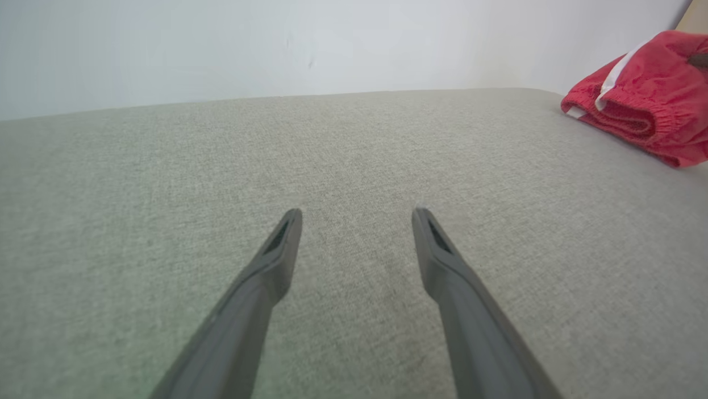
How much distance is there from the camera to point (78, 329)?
7.6 cm

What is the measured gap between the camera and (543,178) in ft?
0.618

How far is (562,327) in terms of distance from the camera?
0.333 feet

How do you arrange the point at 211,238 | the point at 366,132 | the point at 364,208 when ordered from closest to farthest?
the point at 211,238 → the point at 364,208 → the point at 366,132

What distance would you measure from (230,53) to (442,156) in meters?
0.350

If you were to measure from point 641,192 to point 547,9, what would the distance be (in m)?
0.576

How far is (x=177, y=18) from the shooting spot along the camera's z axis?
0.340m

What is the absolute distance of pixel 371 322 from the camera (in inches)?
3.63

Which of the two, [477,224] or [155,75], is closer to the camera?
[477,224]

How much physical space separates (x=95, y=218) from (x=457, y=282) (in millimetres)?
140

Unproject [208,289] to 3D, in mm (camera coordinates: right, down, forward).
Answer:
(-50, 31, 92)

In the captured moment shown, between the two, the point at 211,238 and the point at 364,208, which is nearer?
the point at 211,238

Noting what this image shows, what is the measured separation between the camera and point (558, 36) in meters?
0.620

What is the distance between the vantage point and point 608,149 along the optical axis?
0.826ft

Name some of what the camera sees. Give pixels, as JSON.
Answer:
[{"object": "garment", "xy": [648, 102]}]

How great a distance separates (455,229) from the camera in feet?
0.441

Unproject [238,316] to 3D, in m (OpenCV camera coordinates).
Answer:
(-0.028, 0.028, 0.065)

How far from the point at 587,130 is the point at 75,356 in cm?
41.4
